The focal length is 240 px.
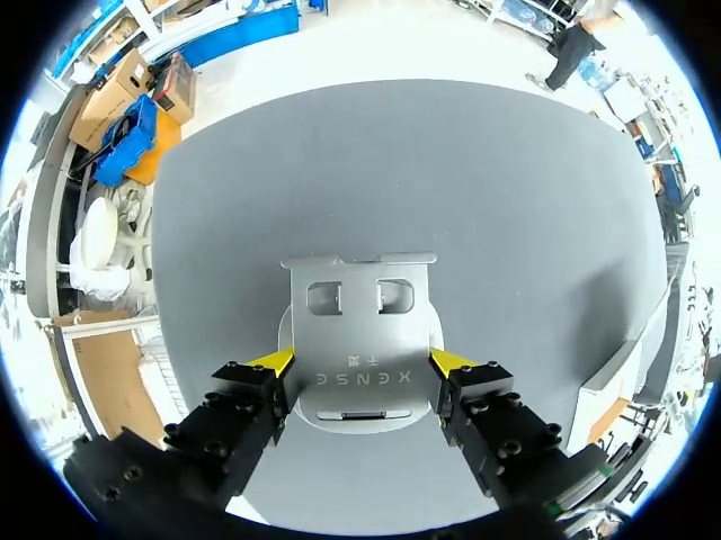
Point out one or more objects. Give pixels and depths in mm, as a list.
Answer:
- metal phone stand (358, 339): 96 mm

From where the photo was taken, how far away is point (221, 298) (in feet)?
0.632

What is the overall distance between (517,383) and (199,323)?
34.2 cm

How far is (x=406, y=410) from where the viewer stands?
95 mm

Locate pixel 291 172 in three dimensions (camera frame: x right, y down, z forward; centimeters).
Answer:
(-6.7, -8.6, 20.5)

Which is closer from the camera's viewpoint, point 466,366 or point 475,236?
point 466,366

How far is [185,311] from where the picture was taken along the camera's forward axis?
0.619 ft

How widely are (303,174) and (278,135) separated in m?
0.058

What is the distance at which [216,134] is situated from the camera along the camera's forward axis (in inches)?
8.06

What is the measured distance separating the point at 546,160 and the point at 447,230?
198 millimetres

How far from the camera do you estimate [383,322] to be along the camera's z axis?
9.6cm

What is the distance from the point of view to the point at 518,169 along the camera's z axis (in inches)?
8.61

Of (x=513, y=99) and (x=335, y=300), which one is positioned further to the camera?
(x=513, y=99)

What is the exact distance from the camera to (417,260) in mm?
100

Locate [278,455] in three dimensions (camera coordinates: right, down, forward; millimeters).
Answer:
(-90, 204, 181)

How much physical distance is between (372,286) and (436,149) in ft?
0.616

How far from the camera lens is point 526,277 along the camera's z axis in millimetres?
209

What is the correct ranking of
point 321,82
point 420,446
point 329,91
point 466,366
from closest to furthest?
point 466,366, point 420,446, point 329,91, point 321,82
